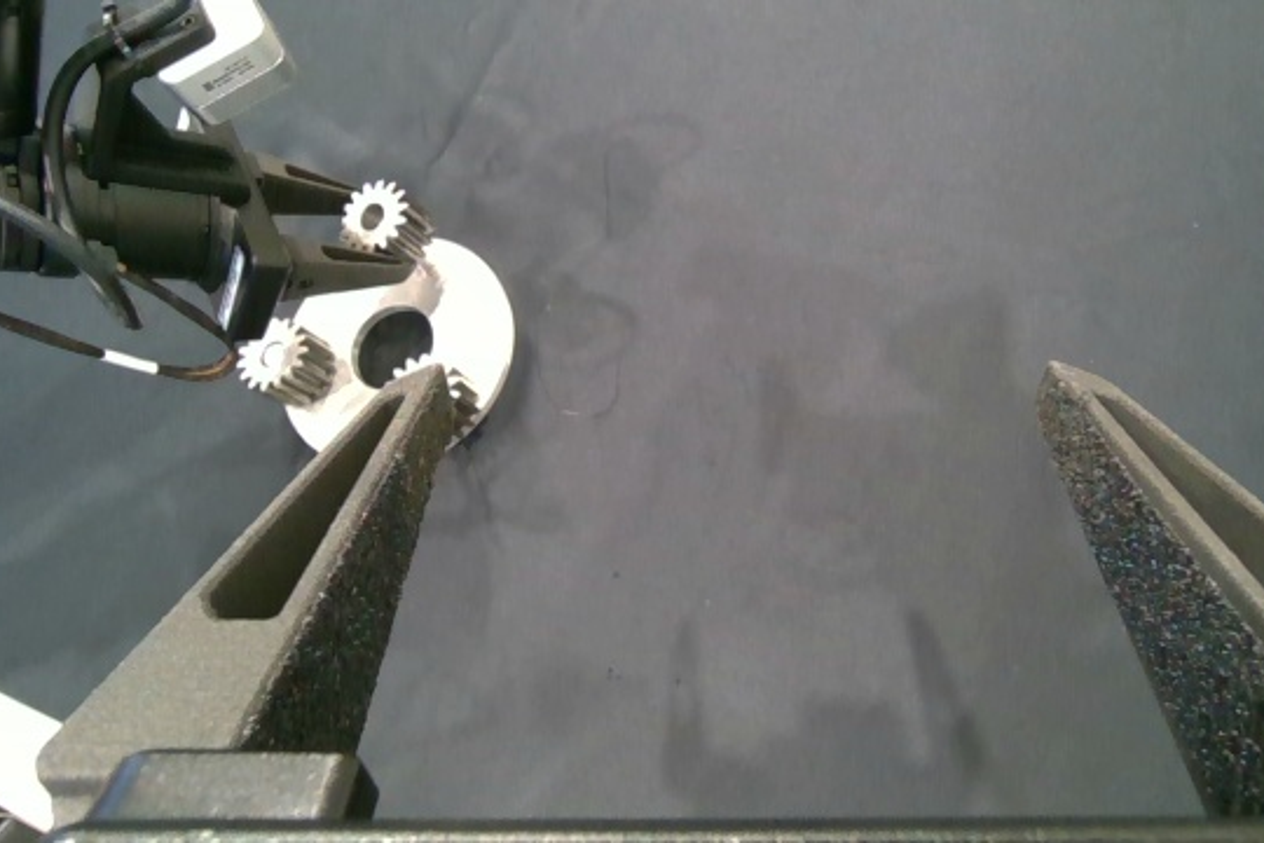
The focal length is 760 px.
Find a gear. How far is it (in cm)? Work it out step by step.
Position in the image: (284, 364)
Edge pixels: (272, 396), (304, 331)
Size in pixels = sqrt((304 - 272)**2 + (396 - 331)**2) = 72 px
Actual size ~ 3.9 cm
Depth = focal length * actual size / size in pixels = 760 * 3.9 / 72 = 41.2 cm
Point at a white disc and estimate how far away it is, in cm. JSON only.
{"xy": [462, 303], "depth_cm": 42.4}
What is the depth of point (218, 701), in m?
0.068
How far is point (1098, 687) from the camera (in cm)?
31.8
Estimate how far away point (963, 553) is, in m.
0.343
